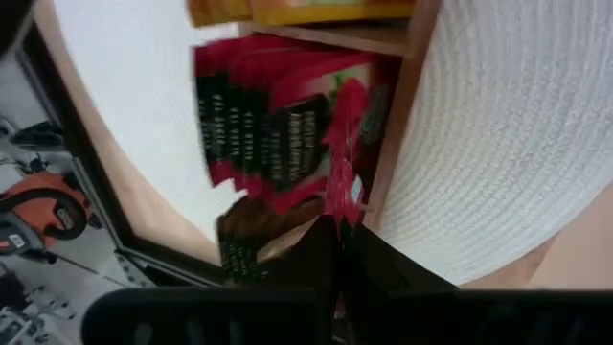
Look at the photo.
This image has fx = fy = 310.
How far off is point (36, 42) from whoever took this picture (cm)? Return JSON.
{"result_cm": 25.6}
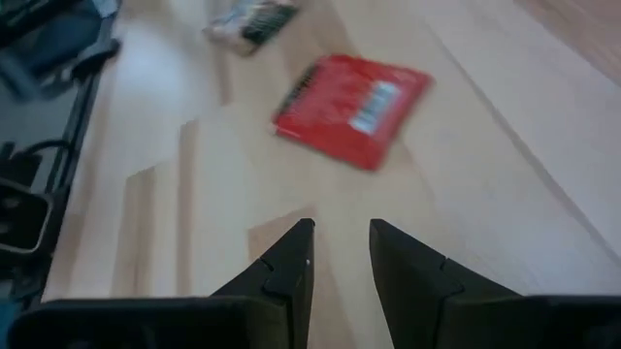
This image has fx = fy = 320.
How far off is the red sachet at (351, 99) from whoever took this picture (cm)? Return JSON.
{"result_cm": 17.2}
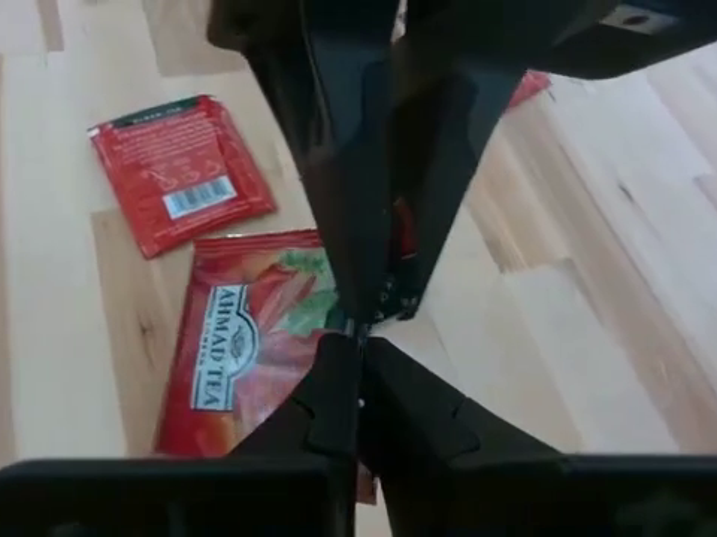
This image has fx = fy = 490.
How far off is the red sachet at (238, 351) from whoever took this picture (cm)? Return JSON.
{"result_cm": 11.0}
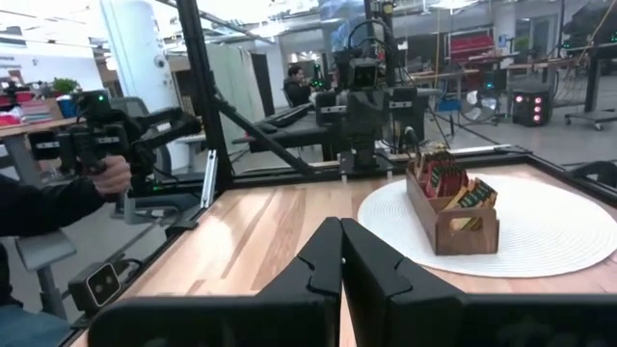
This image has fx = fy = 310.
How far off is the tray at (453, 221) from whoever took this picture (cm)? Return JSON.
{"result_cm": 40.8}
